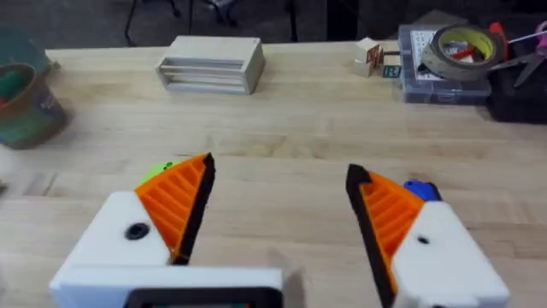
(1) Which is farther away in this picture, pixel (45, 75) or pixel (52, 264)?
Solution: pixel (45, 75)
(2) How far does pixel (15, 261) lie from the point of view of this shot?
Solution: 17.2 inches
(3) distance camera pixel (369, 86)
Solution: 22.5 inches
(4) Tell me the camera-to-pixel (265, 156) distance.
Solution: 19.7 inches
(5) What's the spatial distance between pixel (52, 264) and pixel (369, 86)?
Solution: 22.4 inches
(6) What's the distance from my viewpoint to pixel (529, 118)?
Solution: 18.5 inches
